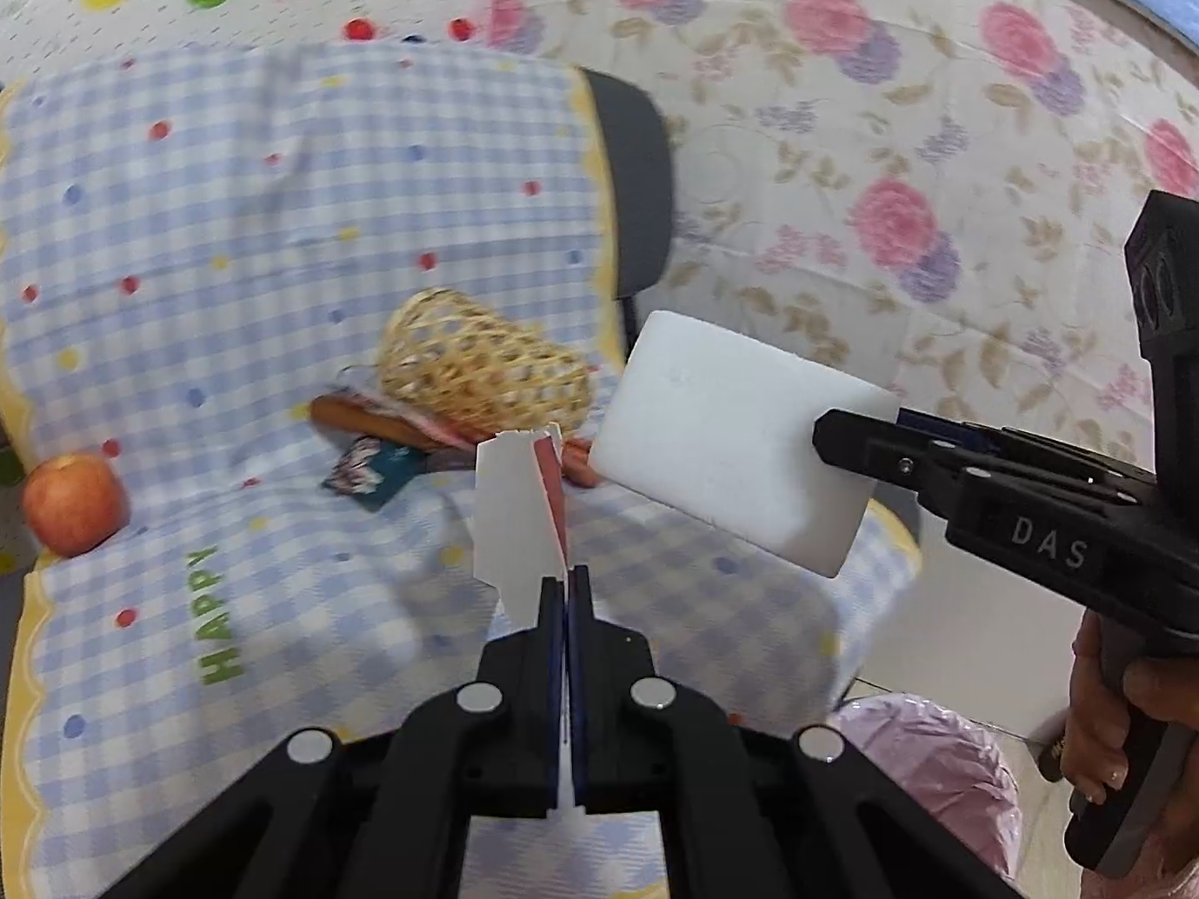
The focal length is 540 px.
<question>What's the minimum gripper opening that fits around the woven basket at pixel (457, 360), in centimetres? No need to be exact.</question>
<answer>7 centimetres.</answer>
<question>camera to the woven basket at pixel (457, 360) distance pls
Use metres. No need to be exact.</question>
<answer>0.33 metres.</answer>
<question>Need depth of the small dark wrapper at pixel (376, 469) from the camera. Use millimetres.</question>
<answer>333 millimetres.</answer>
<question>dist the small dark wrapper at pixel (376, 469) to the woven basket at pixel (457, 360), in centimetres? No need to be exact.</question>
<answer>9 centimetres.</answer>
